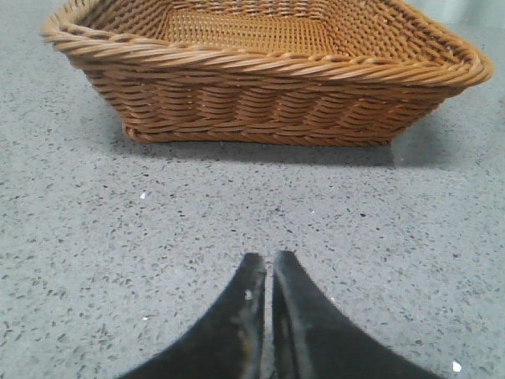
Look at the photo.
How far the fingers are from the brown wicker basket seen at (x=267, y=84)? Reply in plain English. The brown wicker basket seen at (x=267, y=84) is 12.4 centimeters away.
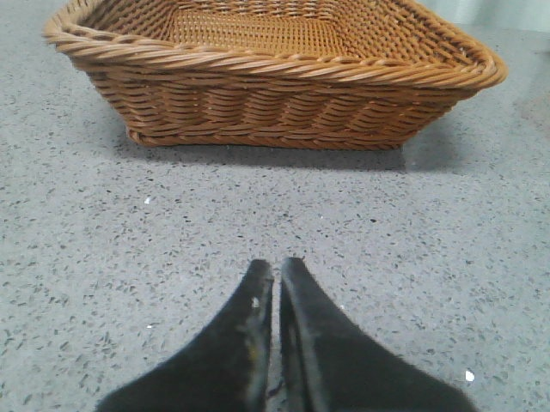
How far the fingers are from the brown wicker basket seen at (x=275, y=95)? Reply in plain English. The brown wicker basket seen at (x=275, y=95) is 12.8 centimeters away.
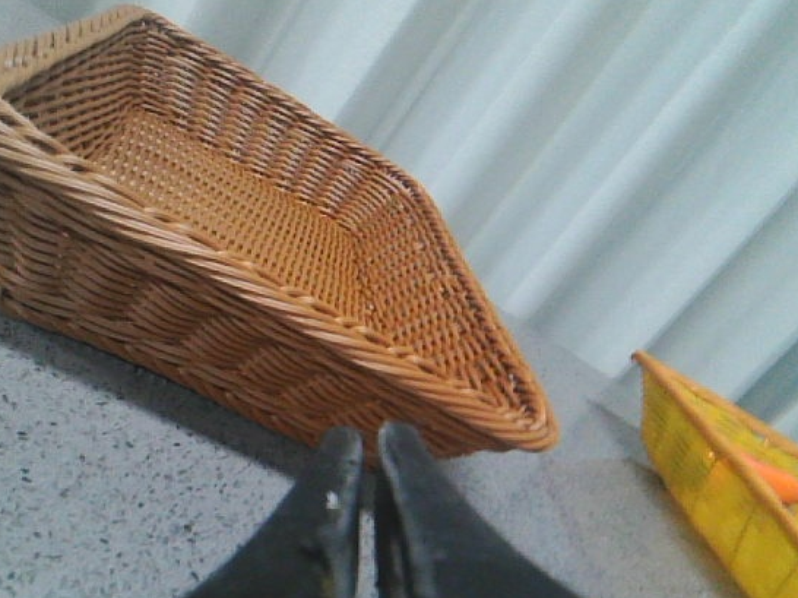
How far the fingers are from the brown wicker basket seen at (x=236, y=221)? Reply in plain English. The brown wicker basket seen at (x=236, y=221) is 31.0 centimeters away.
